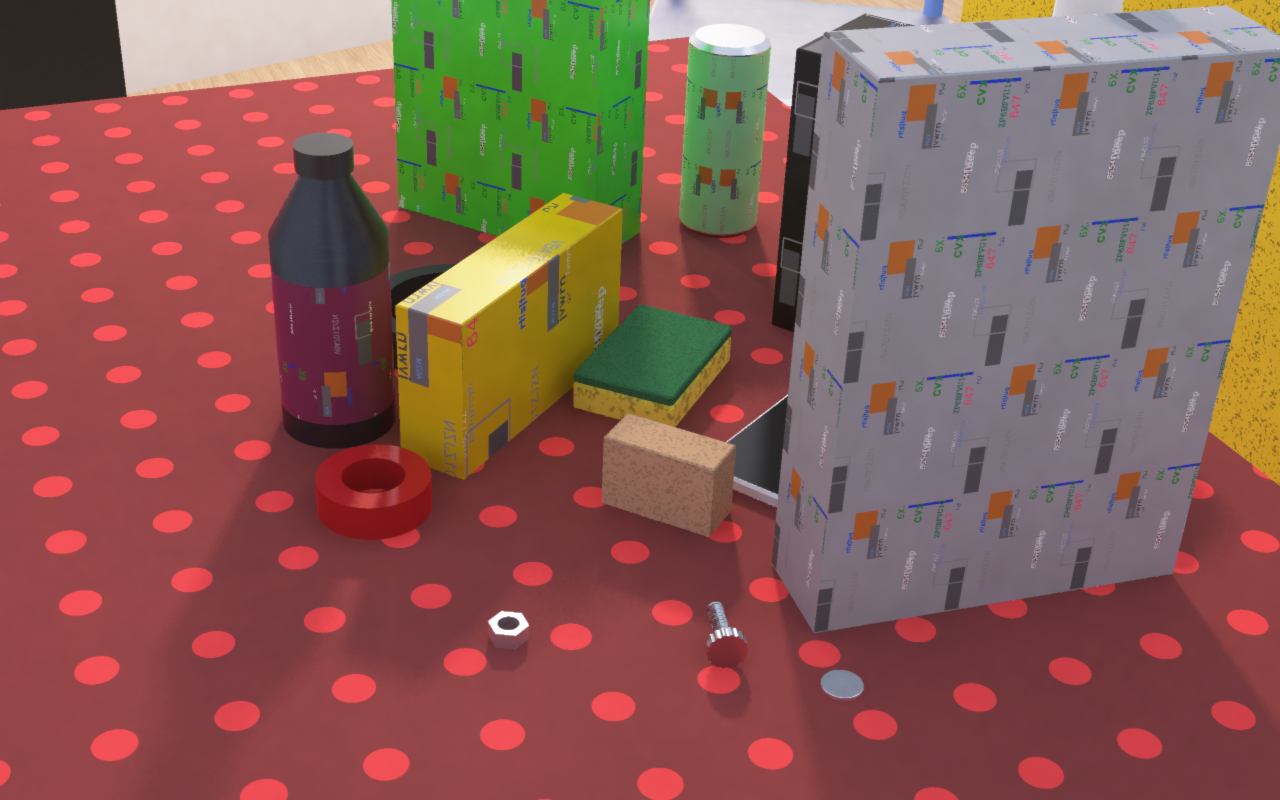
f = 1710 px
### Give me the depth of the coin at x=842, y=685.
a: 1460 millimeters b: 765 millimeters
b: 765 millimeters

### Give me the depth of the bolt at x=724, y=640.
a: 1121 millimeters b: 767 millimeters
b: 767 millimeters

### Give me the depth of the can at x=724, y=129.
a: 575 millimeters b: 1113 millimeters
b: 1113 millimeters

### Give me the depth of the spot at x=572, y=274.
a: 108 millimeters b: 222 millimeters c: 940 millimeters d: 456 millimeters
c: 940 millimeters

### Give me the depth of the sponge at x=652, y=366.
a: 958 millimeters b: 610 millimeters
a: 958 millimeters

